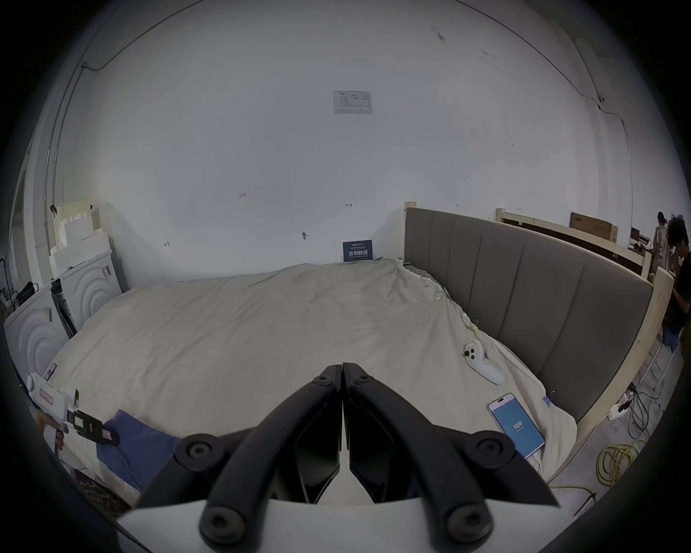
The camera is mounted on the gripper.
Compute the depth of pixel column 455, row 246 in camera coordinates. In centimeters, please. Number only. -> 64.0
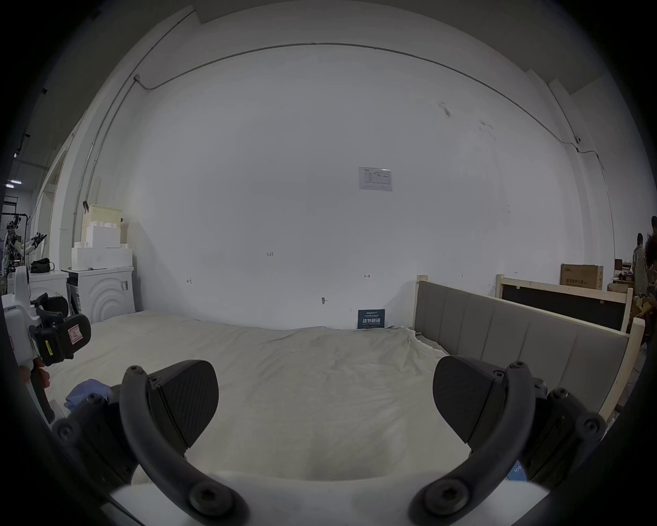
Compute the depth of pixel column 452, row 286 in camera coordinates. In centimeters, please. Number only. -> 120.8
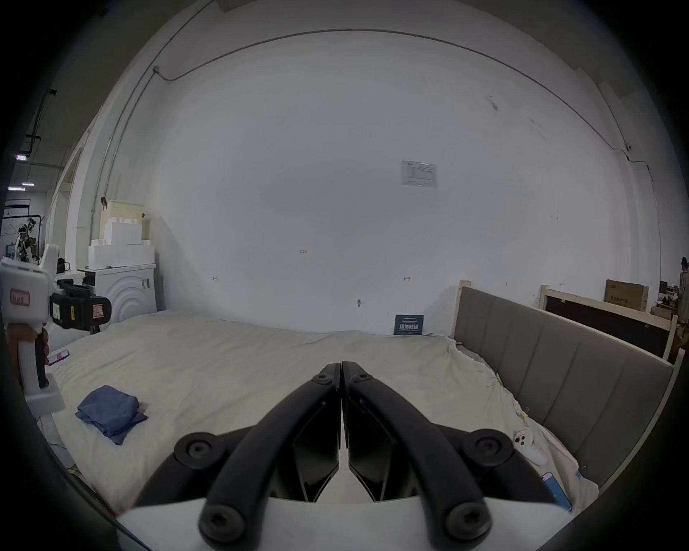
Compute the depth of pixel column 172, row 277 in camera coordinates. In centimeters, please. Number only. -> 125.0
